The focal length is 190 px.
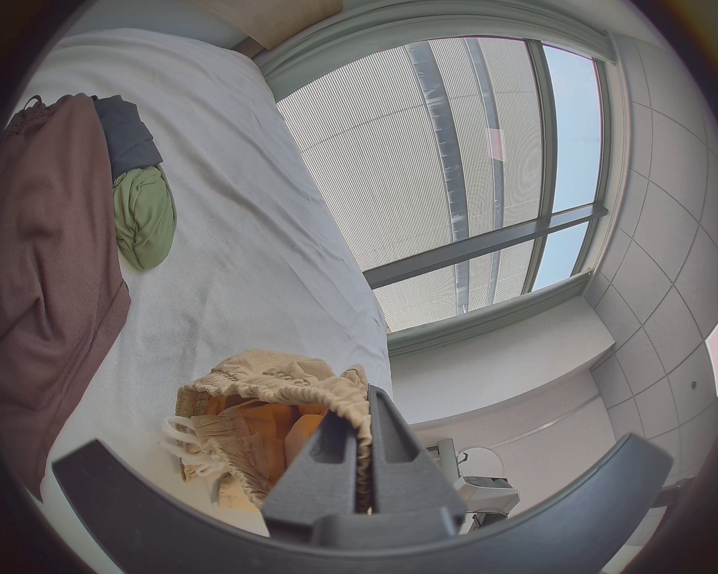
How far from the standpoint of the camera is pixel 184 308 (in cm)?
21.4

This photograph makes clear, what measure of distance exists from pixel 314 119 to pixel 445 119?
2.425 feet

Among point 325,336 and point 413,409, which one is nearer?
point 325,336

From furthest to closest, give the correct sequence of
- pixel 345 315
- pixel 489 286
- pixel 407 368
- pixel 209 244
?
pixel 407 368, pixel 489 286, pixel 345 315, pixel 209 244

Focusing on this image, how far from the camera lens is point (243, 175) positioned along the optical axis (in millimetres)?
388

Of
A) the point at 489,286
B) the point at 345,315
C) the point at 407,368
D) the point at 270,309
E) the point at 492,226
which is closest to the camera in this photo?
the point at 270,309

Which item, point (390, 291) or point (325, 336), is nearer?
point (325, 336)

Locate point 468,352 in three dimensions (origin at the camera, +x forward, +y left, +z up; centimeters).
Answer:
(191.6, -122.1, -71.9)

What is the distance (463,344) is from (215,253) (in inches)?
92.15

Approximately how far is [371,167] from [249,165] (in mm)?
826

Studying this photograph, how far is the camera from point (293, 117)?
2.643 feet

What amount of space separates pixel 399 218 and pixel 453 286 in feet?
2.674

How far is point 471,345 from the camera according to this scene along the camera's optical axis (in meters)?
1.954

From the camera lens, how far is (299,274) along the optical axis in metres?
0.544

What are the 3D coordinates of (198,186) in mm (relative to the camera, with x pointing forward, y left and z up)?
(261, 287, 182)

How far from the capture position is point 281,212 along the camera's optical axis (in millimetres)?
532

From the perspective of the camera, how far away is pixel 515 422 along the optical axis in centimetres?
164.0

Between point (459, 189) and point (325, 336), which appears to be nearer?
point (325, 336)

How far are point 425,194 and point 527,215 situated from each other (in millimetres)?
998

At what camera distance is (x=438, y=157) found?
1.007 m

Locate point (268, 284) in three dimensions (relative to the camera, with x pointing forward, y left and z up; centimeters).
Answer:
(40.4, 19.8, 0.6)

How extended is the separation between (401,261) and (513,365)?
1.659m

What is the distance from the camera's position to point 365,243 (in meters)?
1.423
